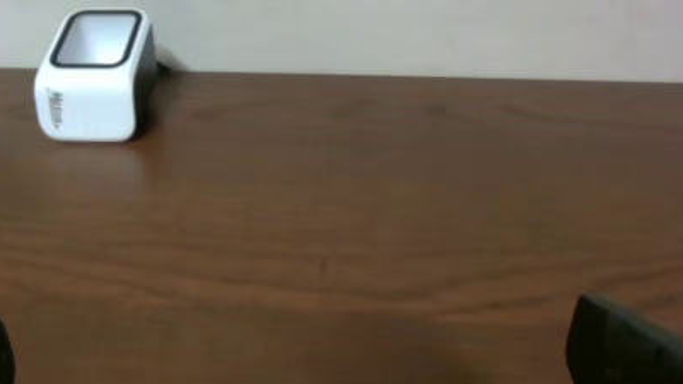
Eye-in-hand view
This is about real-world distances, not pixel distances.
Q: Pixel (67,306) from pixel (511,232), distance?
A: about 29.0 cm
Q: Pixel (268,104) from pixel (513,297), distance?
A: about 30.2 cm
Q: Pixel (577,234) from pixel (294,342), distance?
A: about 21.2 cm
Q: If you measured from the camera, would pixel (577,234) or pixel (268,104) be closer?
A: pixel (577,234)
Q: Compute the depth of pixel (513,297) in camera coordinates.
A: about 34.4 cm
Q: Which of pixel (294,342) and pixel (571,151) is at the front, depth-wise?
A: pixel (294,342)
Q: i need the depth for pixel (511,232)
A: about 39.4 cm
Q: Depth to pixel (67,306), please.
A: about 31.5 cm
